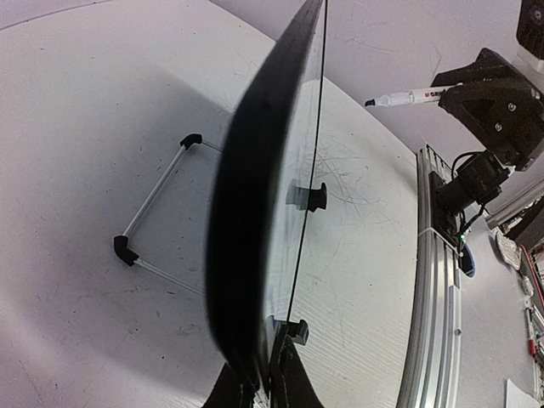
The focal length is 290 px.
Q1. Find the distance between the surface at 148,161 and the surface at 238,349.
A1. About 0.246 m.

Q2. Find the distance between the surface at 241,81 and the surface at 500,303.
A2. About 0.710 m.

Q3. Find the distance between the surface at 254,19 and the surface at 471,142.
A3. About 0.629 m.

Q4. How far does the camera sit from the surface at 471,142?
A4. About 0.594 m.

